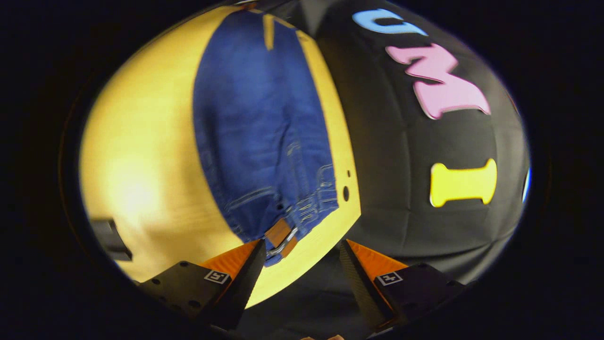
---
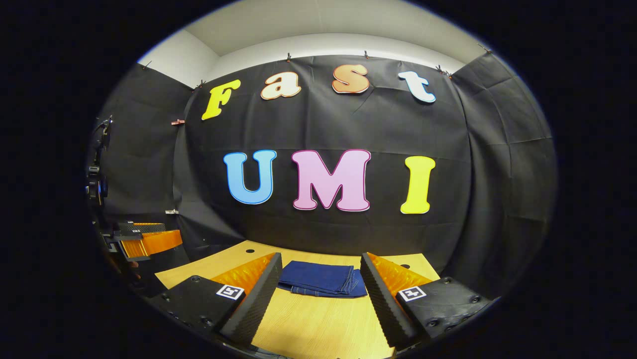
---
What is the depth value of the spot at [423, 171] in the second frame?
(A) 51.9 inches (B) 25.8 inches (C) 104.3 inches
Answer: B
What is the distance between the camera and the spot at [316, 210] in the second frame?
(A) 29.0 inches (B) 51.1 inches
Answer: A
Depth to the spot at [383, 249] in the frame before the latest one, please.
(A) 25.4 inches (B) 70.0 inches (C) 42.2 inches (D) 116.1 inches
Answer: A
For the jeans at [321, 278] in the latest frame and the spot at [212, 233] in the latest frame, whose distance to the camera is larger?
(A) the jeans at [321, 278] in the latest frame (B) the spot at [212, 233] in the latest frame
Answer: B
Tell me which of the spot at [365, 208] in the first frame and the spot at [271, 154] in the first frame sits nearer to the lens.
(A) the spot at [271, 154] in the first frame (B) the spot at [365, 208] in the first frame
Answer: A
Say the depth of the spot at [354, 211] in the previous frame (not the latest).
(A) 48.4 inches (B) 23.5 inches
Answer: B
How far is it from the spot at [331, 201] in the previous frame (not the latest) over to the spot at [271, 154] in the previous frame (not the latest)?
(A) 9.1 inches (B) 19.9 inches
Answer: A
